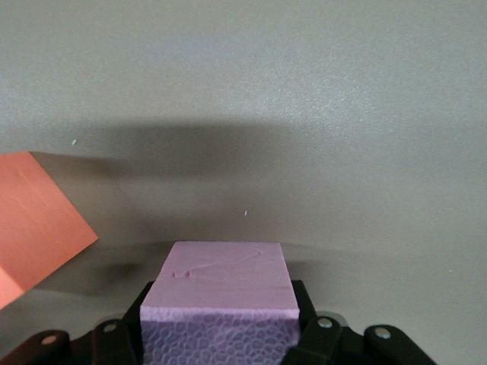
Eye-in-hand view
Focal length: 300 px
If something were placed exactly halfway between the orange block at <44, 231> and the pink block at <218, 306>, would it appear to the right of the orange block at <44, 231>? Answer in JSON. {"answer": "yes"}
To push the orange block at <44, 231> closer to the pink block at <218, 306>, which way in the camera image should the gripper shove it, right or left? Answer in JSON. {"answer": "right"}
